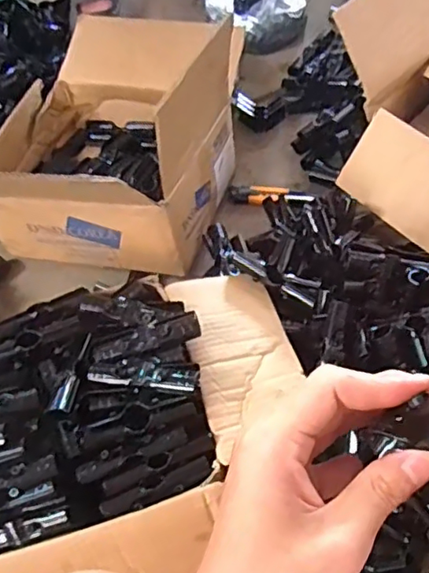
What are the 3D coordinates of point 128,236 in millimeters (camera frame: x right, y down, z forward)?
(-118, -63, 874)

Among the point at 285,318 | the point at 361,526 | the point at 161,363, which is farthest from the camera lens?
the point at 285,318

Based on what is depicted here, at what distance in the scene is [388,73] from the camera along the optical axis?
941 mm

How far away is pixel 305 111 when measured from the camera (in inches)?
44.72

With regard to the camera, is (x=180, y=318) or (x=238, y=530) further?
(x=180, y=318)

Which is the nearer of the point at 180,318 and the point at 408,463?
the point at 408,463

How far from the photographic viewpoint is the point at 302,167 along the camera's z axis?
1063mm

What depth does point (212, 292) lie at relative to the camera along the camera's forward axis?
0.81m

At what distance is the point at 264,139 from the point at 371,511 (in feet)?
3.26

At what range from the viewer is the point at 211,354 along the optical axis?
746 mm

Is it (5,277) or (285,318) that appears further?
(5,277)

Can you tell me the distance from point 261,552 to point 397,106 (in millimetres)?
926

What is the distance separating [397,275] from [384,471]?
23.19 inches

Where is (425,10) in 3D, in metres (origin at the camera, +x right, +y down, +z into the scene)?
(0.344, -0.433, 0.976)

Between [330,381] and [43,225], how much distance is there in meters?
0.74

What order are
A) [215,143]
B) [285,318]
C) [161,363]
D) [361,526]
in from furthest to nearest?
[215,143], [285,318], [161,363], [361,526]

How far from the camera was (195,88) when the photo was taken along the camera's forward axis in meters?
0.83

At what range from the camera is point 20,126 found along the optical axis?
3.376 feet

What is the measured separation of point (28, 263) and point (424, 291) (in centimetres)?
65.2

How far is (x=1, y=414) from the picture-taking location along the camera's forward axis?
0.67m

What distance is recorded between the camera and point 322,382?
249 millimetres

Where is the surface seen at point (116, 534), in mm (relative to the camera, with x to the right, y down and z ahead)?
(-109, 283, 643)

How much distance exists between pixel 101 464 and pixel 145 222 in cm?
33.9
